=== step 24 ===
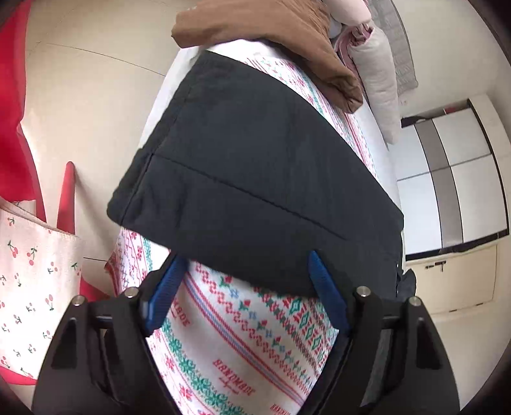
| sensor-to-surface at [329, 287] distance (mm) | 84 |
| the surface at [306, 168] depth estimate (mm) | 141 |
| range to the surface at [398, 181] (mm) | 1987 |
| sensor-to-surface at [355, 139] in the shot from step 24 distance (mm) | 315 |
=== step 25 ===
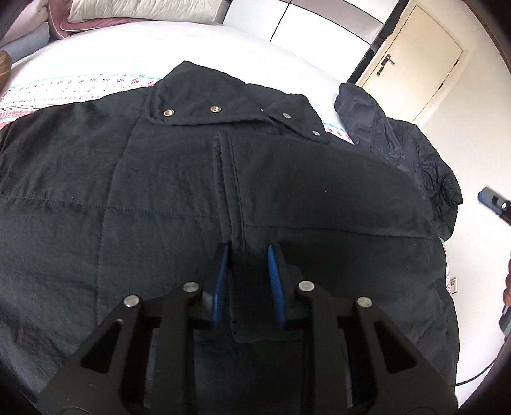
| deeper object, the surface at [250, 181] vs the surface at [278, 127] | surface at [278, 127] |
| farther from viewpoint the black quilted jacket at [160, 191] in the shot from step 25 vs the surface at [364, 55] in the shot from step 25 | surface at [364, 55] in the shot from step 25 |
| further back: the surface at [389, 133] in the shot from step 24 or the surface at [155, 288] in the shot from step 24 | surface at [389, 133] in the shot from step 24 |
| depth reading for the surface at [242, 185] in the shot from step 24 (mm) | 108 |
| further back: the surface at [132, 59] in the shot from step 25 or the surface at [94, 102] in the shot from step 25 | surface at [132, 59] in the shot from step 25 |
